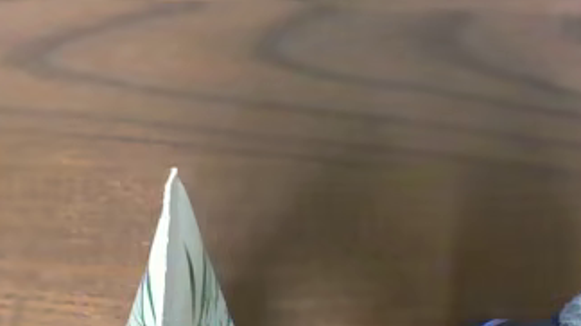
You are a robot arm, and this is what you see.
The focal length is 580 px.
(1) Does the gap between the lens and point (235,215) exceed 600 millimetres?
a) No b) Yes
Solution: a
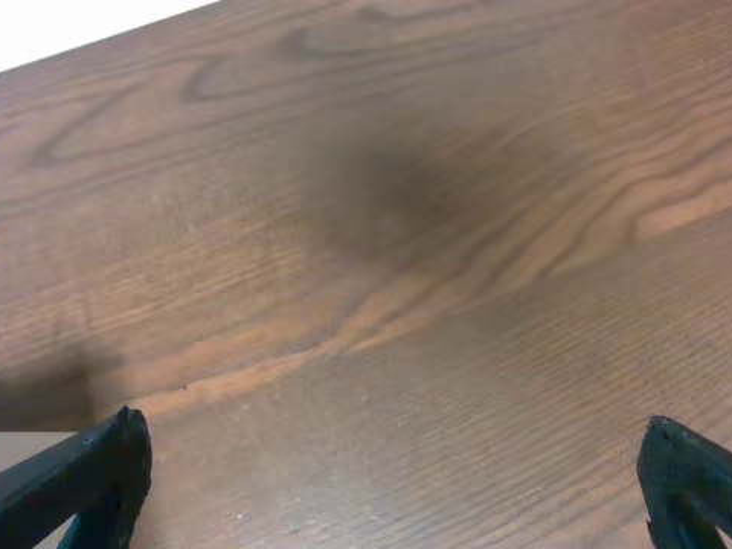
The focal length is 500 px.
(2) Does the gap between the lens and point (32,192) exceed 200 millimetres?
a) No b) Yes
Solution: b
